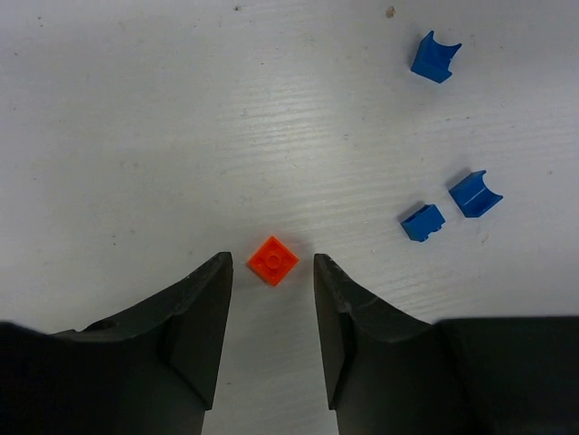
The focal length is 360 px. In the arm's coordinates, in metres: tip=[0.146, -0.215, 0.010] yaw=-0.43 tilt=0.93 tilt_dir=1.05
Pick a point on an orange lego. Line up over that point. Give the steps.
Orange lego: at (274, 260)
Going straight down, the gripper lands at: (276, 260)
Gap right in the picture ≈ -0.001 m
Gap up in the picture ≈ 0.000 m
Picture right, in the arm's axes = (cos(yaw), sin(yaw)) = (cos(-0.43), sin(-0.43)) = (0.909, -0.417)
Picture up, in the arm's axes = (-sin(yaw), cos(yaw)) = (0.417, 0.909)
Move = gap right * picture right + gap up * picture up = -0.001 * (0.909, -0.417) + 0.000 * (0.417, 0.909) = (-0.001, 0.000) m
Goal = tip + move = (0.146, -0.215) + (-0.001, 0.000) = (0.145, -0.215) m
Distance to move = sqrt((-0.001)^2 + 0.000^2) = 0.001 m
Lined up to begin with (within 0.02 m)? 0.001 < 0.02, so yes
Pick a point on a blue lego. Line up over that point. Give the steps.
Blue lego: at (432, 58)
Going straight down, the gripper lands at: (276, 260)
Gap right in the picture ≈ 0.070 m
Gap up in the picture ≈ 0.090 m
Picture right, in the arm's axes = (cos(yaw), sin(yaw)) = (cos(-0.43), sin(-0.43)) = (0.909, -0.417)
Picture up, in the arm's axes = (-sin(yaw), cos(yaw)) = (0.417, 0.909)
Move = gap right * picture right + gap up * picture up = 0.070 * (0.909, -0.417) + 0.090 * (0.417, 0.909) = (0.101, 0.053) m
Goal = tip + move = (0.146, -0.215) + (0.101, 0.053) = (0.247, -0.162) m
Distance to move = sqrt(0.101^2 + 0.053^2) = 0.114 m
Lined up to begin with (within 0.02 m)? 0.114 >= 0.02, so no
